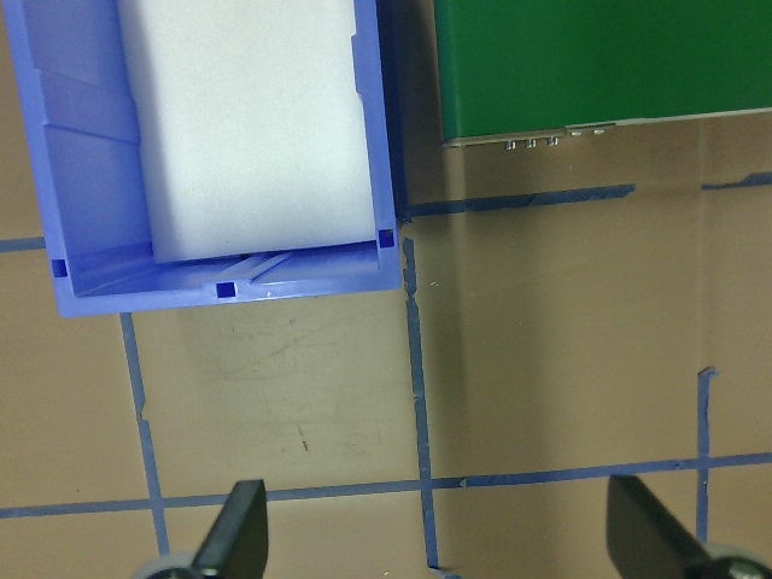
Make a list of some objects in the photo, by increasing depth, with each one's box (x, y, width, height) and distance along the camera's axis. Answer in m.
blue plastic bin: [4, 0, 396, 316], 0.340 m
green box: [435, 0, 337, 145], 0.361 m
white foam sheet: [118, 0, 257, 262], 0.407 m

